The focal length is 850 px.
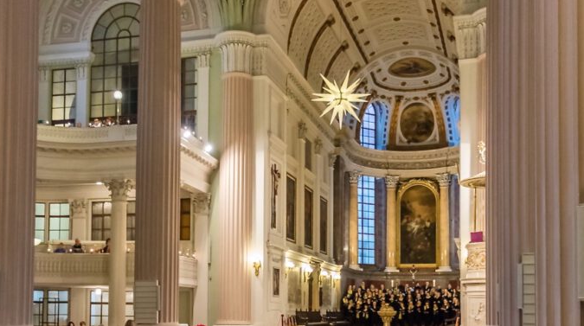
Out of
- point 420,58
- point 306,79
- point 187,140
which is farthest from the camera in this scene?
point 420,58

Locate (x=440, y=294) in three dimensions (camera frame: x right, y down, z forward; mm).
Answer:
(7010, 6195, 40257)

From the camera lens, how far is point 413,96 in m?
44.8

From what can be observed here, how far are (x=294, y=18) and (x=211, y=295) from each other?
10525 millimetres

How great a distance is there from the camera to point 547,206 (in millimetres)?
7431

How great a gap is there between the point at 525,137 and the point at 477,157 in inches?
587

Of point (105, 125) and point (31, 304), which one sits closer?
point (31, 304)

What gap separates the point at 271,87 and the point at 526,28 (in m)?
19.8

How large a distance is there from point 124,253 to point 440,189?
24572 millimetres

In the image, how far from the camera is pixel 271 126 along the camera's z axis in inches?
1108

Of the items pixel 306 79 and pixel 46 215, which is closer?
pixel 46 215

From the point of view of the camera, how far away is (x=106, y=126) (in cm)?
2387

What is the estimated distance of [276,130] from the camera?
2914cm

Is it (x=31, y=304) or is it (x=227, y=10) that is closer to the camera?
(x=31, y=304)

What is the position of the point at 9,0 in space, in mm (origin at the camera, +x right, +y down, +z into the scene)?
(-3022, -1743, 9154)

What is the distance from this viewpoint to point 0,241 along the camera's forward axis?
878cm

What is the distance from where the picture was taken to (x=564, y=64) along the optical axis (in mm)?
7505

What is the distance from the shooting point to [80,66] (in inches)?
1126

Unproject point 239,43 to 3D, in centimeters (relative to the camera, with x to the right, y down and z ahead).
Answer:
(-167, -377, 2697)

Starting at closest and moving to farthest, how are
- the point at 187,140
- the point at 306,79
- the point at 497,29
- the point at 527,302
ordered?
the point at 527,302, the point at 497,29, the point at 187,140, the point at 306,79

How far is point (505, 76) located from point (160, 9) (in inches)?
353

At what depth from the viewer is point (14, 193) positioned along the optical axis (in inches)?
354

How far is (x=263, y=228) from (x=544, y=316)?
19815 mm
